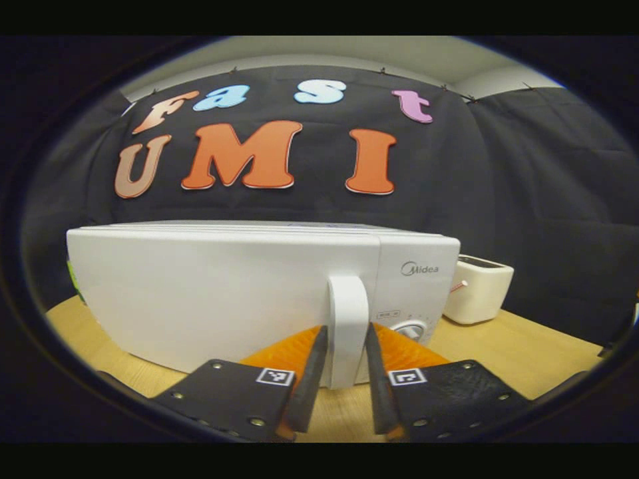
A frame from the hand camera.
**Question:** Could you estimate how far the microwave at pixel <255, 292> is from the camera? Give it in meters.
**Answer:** Approx. 0.130 m.

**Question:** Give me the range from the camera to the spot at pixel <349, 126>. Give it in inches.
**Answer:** Approx. 20.5 in.

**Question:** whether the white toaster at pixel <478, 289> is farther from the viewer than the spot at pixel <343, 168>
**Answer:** No.

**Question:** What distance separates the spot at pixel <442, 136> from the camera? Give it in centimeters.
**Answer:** Approx. 53.3 cm.

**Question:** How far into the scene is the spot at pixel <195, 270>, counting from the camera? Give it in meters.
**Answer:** Approx. 0.123 m.

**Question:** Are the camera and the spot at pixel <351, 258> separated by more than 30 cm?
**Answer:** No.

